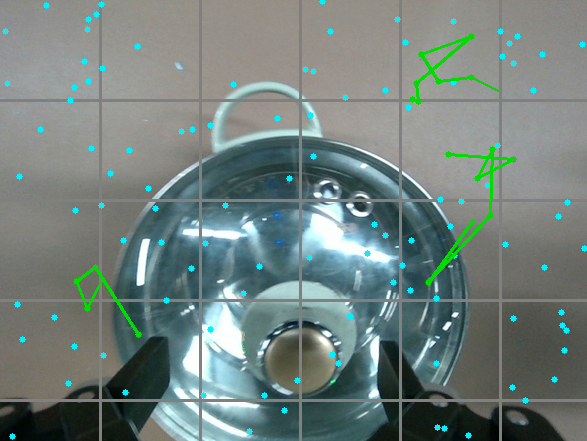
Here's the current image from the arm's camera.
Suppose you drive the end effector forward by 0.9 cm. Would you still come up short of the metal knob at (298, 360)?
Yes
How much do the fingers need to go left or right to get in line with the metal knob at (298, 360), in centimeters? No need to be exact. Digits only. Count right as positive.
1
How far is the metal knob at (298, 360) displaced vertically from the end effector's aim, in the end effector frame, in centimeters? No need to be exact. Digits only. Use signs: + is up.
-1
